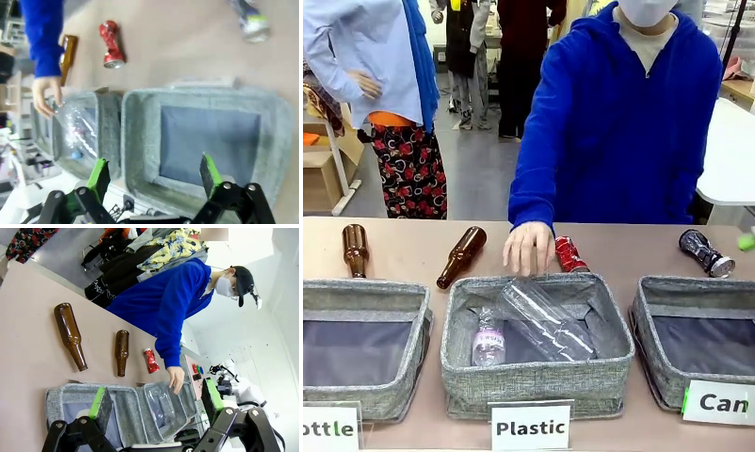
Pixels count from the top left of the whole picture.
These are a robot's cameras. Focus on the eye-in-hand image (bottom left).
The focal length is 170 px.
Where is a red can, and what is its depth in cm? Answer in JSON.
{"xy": [151, 360], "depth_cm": 84.0}
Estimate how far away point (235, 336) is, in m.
3.331
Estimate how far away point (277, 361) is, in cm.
267.1
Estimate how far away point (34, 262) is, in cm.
123.8
